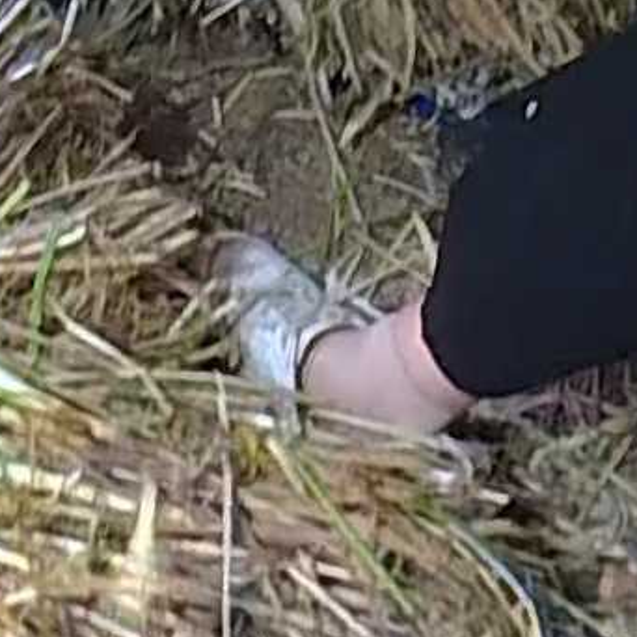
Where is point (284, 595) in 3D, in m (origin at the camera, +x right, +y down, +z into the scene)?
(-0.019, 0.139, 0.615)

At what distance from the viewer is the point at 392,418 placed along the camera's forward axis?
721mm

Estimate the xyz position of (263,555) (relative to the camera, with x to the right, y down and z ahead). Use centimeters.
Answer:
(-3.0, 12.1, 61.8)

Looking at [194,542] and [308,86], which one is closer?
[194,542]

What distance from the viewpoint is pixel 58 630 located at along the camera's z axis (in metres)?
0.56

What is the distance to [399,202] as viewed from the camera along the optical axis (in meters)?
0.93

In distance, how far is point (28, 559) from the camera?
586 mm

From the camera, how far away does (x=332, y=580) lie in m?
0.62

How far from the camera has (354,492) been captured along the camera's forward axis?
633 mm

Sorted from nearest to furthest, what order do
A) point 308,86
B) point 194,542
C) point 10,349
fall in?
point 194,542 < point 10,349 < point 308,86

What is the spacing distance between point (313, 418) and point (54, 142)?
0.834 feet

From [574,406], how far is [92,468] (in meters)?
0.37

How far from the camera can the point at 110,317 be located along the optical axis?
72.8 cm

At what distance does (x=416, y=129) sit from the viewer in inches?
37.78

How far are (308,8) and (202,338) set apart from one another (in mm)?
297

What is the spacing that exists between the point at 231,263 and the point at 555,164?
0.920 ft

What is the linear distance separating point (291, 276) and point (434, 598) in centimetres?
28.9

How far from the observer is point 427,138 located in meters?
0.96

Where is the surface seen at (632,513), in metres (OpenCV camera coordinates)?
(0.199, 0.122, 0.801)

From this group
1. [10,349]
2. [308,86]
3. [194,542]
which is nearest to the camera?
[194,542]

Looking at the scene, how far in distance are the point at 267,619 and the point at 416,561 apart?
8.3 centimetres

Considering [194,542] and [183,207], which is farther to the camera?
[183,207]
